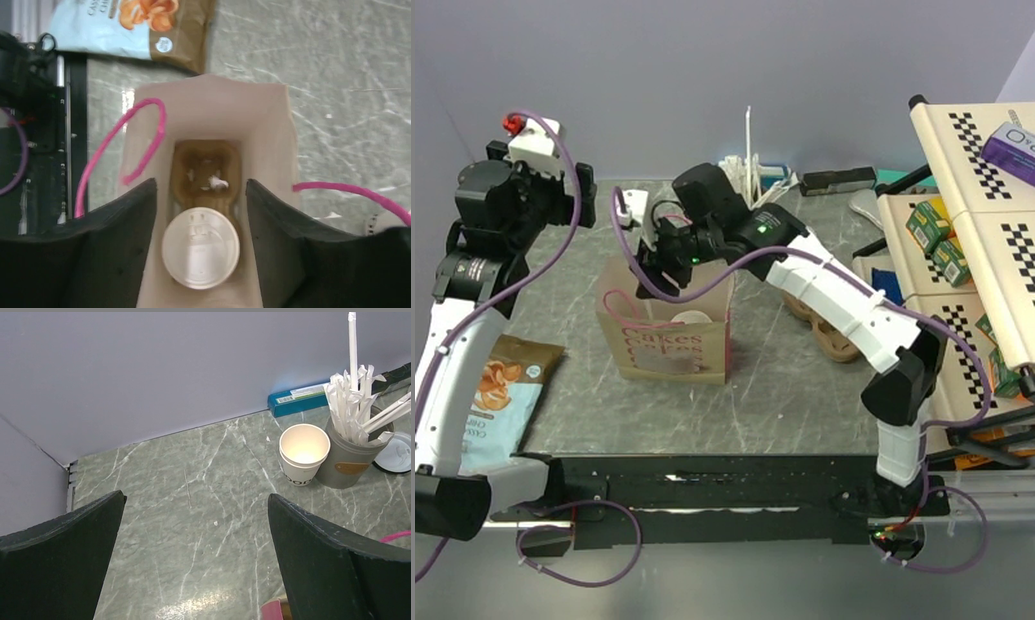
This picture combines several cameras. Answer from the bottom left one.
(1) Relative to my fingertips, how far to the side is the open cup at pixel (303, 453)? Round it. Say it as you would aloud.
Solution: right nineteen centimetres
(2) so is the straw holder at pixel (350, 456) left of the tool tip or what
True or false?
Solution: false
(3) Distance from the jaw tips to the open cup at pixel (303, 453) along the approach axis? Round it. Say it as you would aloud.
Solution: twenty-four centimetres
